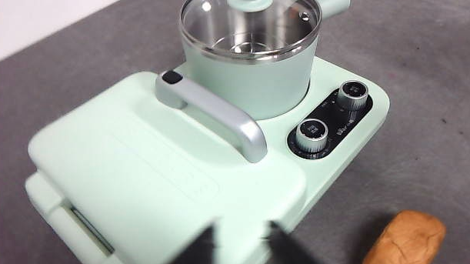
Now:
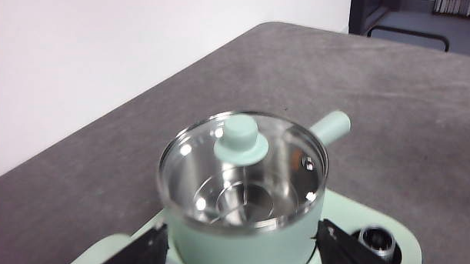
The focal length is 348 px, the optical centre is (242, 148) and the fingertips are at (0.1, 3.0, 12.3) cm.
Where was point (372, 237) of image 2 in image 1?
[350, 88]
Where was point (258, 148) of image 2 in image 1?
[264, 0]
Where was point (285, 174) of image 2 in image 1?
[283, 39]
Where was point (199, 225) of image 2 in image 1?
[214, 54]
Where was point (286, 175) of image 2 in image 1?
[284, 40]
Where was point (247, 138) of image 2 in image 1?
out of view
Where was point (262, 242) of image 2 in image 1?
[262, 71]
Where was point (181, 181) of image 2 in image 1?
[202, 31]
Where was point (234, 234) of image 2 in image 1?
[240, 61]
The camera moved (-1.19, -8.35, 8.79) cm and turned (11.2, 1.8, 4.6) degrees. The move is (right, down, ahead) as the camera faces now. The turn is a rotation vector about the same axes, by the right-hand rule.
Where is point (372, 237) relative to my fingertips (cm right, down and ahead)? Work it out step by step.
In image 1: (350, 88)
Lens distortion: small
With the camera's turn undone = (350, 88) rotated by (-11.2, -1.8, -4.6) degrees = (334, 149)
Shift in y = 149 - 237 = -88 px
Pixels from centre = 149 - 148 = 1 px
Depth = (focal length × move down - pixels from centre × move ahead) / shift = (348 × (-8.35) - 1 × 8.79) / (-88) = (-2905.8 - 8.79) / (-88) = -2914.59 / (-88) = 33.1 cm
Right of the camera = (x - centre x) × depth / focal length = (372 - 242) × 33.1 / 348 = 12.4 cm
Down from the camera = (y - centre y) × depth / focal length = (237 - 148) × 33.1 / 348 = 8.5 cm
From the fingertips = (right, down, depth) - fingertips = (12.4, 8.5, 33.1) - (0.1, 3.0, 12.3) = (12.3, 5.5, 20.8) cm
Would the fingertips close on that exact spot? no
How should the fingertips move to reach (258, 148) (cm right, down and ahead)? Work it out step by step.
In image 1: (264, 0)
Lens distortion: small
With the camera's turn undone = (264, 0) rotated by (-11.2, -1.8, -4.6) degrees = (243, 74)
Shift in y = 74 - 148 = -74 px
Pixels from centre = 74 - 148 = -74 px
Depth = (focal length × move down - pixels from centre × move ahead) / shift = (348 × (-8.35) - (-74) × 8.79) / (-74) = (-2905.8 - (-650.46)) / (-74) = -2255.34 / (-74) = 30.5 cm
Right of the camera = (x - centre x) × depth / focal length = (258 - 242) × 30.5 / 348 = 1.4 cm
Down from the camera = (y - centre y) × depth / focal length = (148 - 148) × 30.5 / 348 = 0.0 cm
From the fingertips = (right, down, depth) - fingertips = (1.4, 0.0, 30.5) - (0.1, 3.0, 12.3) = (1.3, -3.0, 18.2) cm
Would the fingertips close on that exact spot? no
